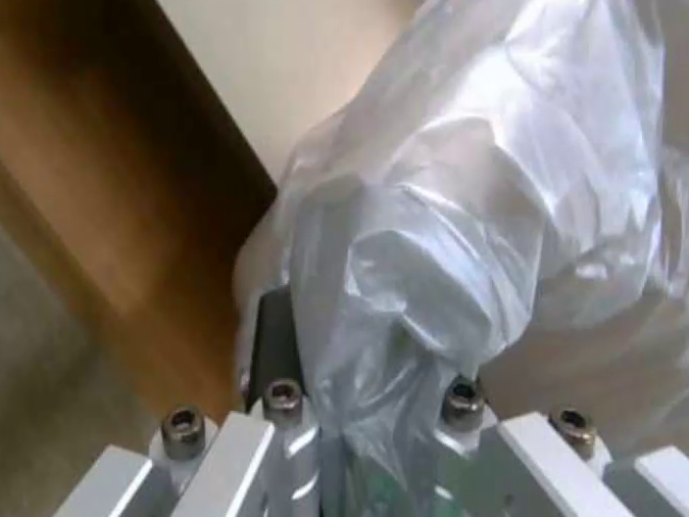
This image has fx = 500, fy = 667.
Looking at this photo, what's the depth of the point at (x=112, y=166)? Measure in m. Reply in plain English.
I'd estimate 0.524 m.
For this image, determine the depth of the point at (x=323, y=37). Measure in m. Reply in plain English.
0.315 m or so.
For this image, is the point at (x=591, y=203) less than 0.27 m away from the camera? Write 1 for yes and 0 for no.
1
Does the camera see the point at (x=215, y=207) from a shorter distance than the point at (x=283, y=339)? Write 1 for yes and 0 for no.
0
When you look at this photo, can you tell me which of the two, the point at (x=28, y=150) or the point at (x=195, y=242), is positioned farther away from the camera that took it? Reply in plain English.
I'd go with the point at (x=195, y=242).
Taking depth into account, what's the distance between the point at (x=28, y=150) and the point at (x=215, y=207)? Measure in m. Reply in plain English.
approx 0.236 m
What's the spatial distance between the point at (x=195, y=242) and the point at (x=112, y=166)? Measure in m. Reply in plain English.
Somewhere around 0.116 m.
